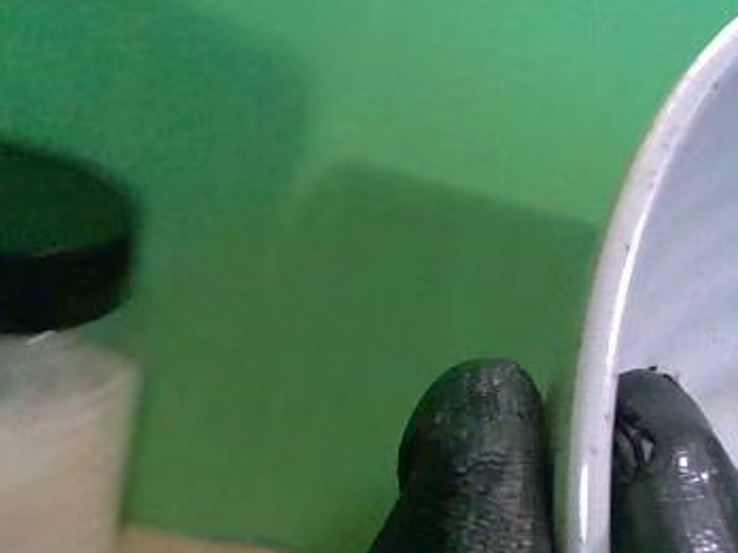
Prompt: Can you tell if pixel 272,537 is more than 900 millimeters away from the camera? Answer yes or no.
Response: No.

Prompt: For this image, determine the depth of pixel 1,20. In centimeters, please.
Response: Close to 29.2 centimeters.

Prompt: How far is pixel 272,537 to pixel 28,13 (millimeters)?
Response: Approximately 215 millimeters.

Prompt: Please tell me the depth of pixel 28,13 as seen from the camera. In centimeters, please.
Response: It's roughly 29.1 centimeters from the lens.

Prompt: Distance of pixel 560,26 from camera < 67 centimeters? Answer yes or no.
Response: Yes.

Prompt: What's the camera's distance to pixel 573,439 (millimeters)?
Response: Maybe 69 millimeters.

